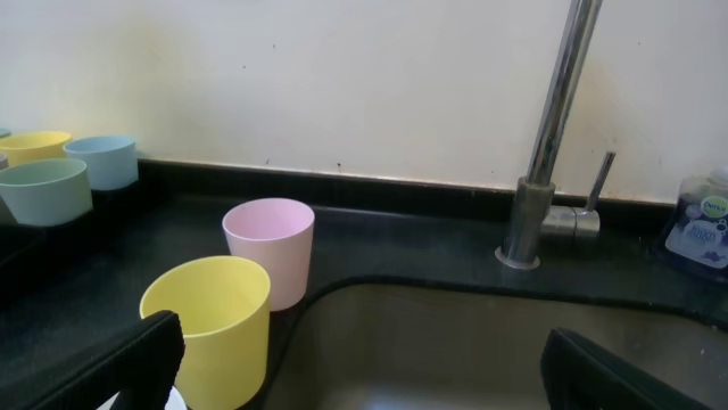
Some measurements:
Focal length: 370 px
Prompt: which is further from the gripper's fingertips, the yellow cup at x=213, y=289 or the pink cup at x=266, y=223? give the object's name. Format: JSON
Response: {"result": "pink cup"}

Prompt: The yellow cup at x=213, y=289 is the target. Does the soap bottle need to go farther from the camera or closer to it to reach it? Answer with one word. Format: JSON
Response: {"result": "closer"}

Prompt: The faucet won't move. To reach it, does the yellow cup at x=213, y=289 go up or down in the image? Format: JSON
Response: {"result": "up"}

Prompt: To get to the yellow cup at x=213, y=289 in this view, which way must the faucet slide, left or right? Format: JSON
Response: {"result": "left"}

